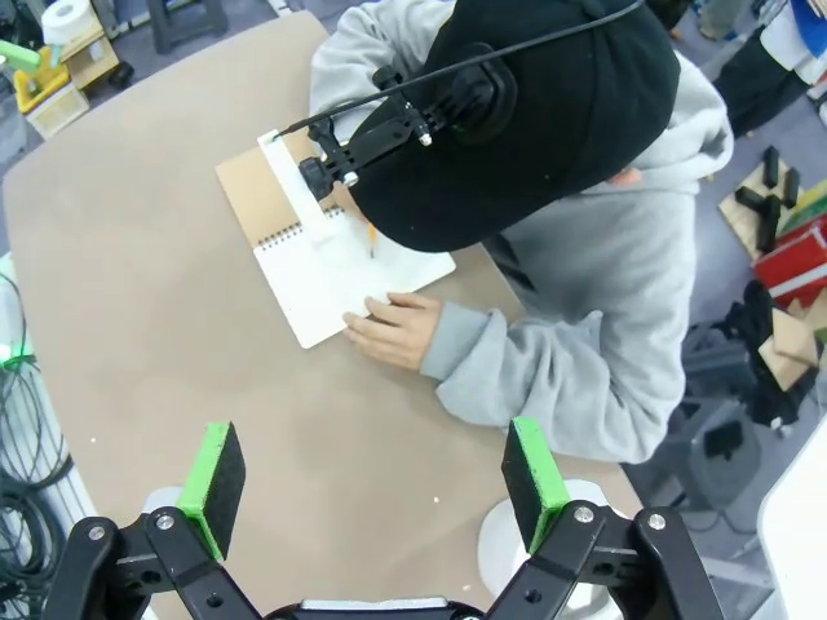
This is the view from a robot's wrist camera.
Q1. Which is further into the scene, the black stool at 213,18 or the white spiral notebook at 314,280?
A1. My answer is the black stool.

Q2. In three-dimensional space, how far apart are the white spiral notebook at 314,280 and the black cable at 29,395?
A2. I get 56 cm.

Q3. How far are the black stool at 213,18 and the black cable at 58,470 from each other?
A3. Approximately 182 cm.

